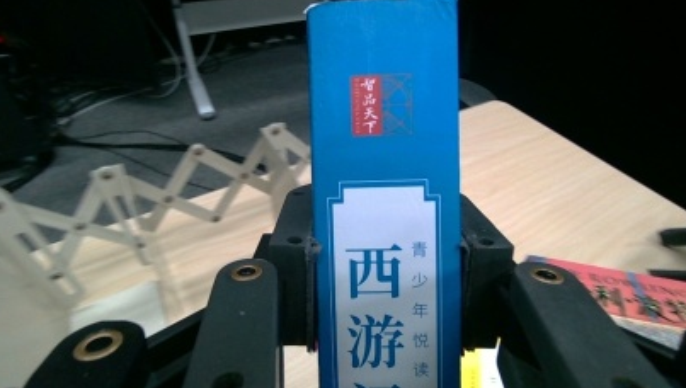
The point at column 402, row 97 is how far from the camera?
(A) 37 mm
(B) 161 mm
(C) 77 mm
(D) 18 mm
C
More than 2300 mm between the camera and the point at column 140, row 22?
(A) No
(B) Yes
A
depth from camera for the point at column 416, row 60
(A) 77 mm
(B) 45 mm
A
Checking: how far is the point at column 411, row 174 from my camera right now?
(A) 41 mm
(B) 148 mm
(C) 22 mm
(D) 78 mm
D
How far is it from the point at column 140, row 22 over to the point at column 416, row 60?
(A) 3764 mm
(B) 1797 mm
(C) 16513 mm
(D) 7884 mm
B
